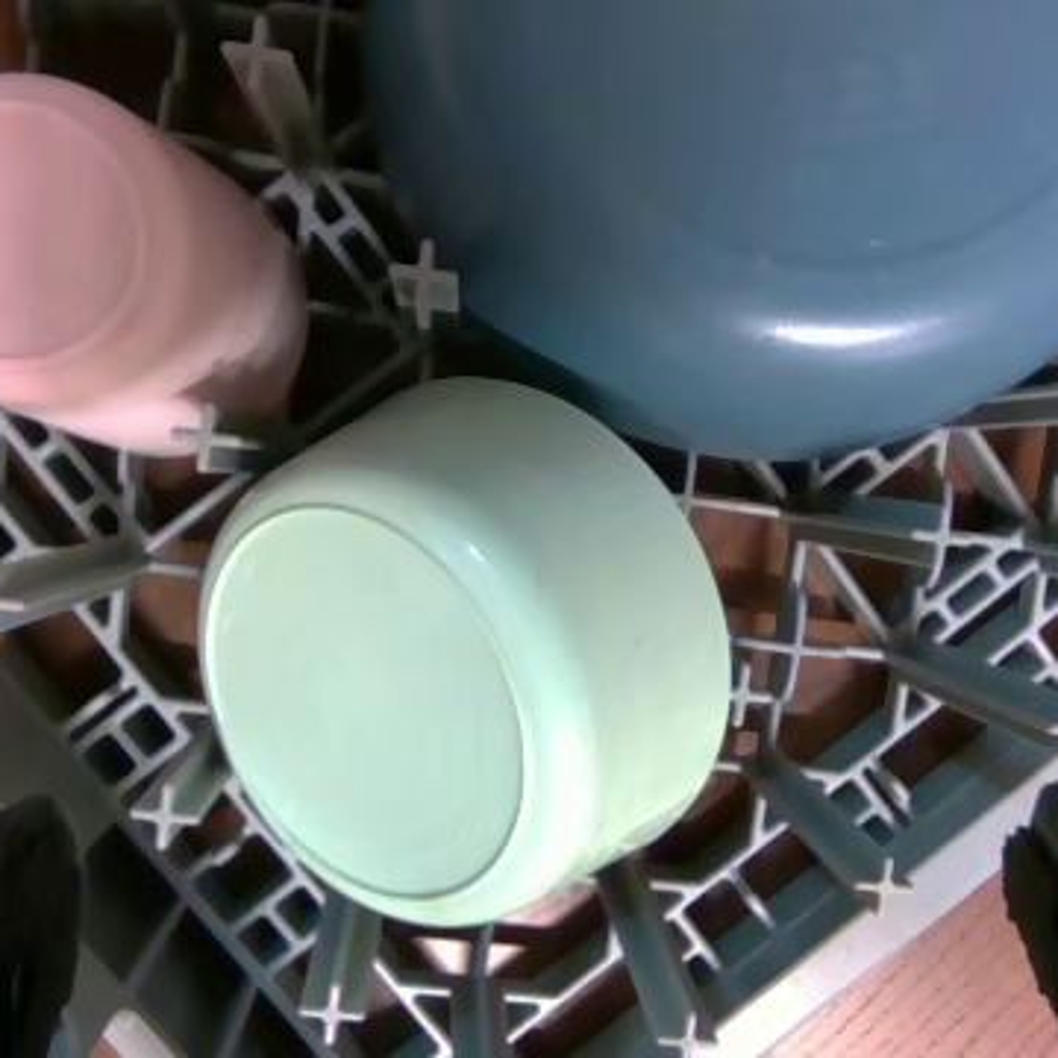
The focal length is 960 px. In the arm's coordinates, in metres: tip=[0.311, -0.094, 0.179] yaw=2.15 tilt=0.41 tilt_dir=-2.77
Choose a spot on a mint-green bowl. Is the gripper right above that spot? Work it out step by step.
Mint-green bowl: pixel (468, 677)
Where the gripper would land: (496, 711)
Offset right in the image ≈ -0.006 m
Offset up in the image ≈ 0.006 m
Image right, in the arm's axes = (cos(yaw), sin(yaw)) = (cos(2.15), sin(2.15)) = (-0.547, 0.837)
Image up, in the arm's axes = (-sin(yaw), cos(yaw)) = (-0.837, -0.547)
Move = offset right * image right + offset up * image up = -0.006 * (-0.547, 0.837) + 0.006 * (-0.837, -0.547) = (-0.002, -0.008) m
Goal = tip + move = (0.311, -0.094) + (-0.002, -0.008) = (0.309, -0.102) m
Length of the move = sqrt((-0.002)^2 + (-0.008)^2) = 0.008 m
Lined up (within 0.02 m)? 0.008 < 0.02, so yes
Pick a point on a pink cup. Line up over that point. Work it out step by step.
Pink cup: pixel (72, 251)
Where the gripper would land: (496, 711)
Offset right in the image ≈ -0.073 m
Offset up in the image ≈ 0.080 m
Image right, in the arm's axes = (cos(yaw), sin(yaw)) = (cos(2.15), sin(2.15)) = (-0.547, 0.837)
Image up, in the arm's axes = (-sin(yaw), cos(yaw)) = (-0.837, -0.547)
Move = offset right * image right + offset up * image up = -0.073 * (-0.547, 0.837) + 0.080 * (-0.837, -0.547) = (-0.027, -0.105) m
Goal = tip + move = (0.311, -0.094) + (-0.027, -0.105) = (0.284, -0.199) m
Length of the move = sqrt((-0.027)^2 + (-0.105)^2) = 0.108 m
Lined up already (within 0.02 m)? 0.108 >= 0.02, so no
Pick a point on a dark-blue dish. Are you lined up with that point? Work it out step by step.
Dark-blue dish: pixel (803, 177)
Where the gripper would land: (496, 711)
Offset right in the image ≈ 0.060 m
Offset up in the image ≈ 0.101 m
Image right, in the arm's axes = (cos(yaw), sin(yaw)) = (cos(2.15), sin(2.15)) = (-0.547, 0.837)
Image up, in the arm's axes = (-sin(yaw), cos(yaw)) = (-0.837, -0.547)
Move = offset right * image right + offset up * image up = 0.060 * (-0.547, 0.837) + 0.101 * (-0.837, -0.547) = (-0.117, -0.005) m
Goal = tip + move = (0.311, -0.094) + (-0.117, -0.005) = (0.194, -0.099) m
Length of the move = sqrt((-0.117)^2 + (-0.005)^2) = 0.117 m
Lined up (within 0.02 m)? 0.117 >= 0.02, so no
